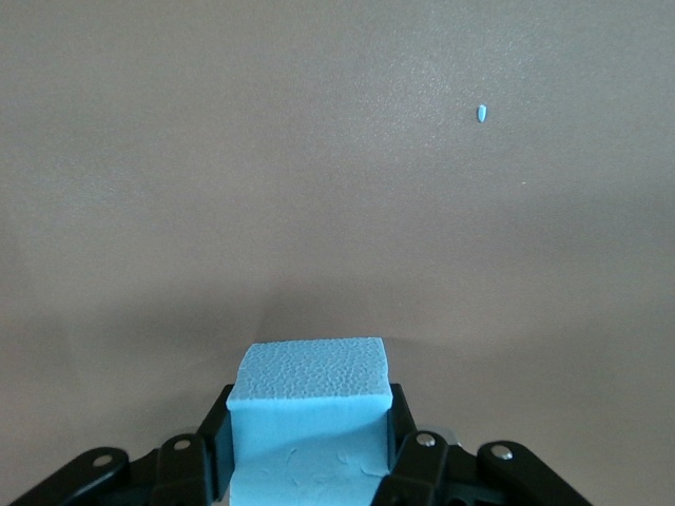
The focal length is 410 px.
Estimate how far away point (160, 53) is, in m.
0.172
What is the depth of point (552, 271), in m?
0.181
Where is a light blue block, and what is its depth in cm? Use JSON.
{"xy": [310, 401], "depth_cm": 13.3}
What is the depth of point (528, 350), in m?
0.185
